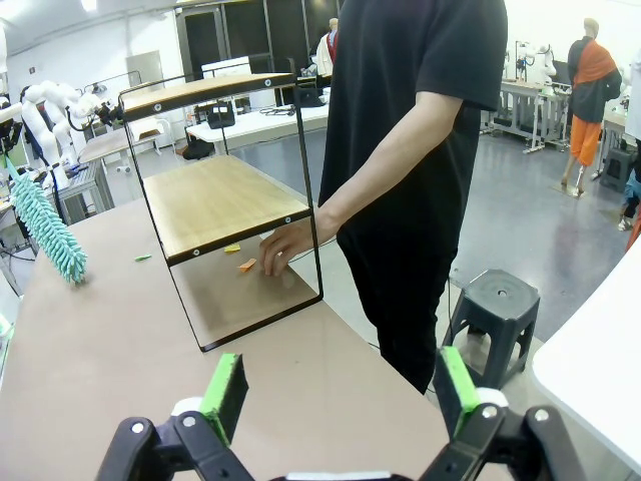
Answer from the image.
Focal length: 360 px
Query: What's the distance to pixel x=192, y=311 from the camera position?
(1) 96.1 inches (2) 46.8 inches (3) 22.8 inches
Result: 3
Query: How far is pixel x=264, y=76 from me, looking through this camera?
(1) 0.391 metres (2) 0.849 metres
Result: 1
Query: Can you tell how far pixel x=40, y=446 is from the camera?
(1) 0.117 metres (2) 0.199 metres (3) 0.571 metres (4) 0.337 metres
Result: 4
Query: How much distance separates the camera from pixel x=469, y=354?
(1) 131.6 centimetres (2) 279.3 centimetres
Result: 1
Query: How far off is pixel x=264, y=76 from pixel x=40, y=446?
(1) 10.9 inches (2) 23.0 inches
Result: 2
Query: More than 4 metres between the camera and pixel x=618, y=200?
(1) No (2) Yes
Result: 1
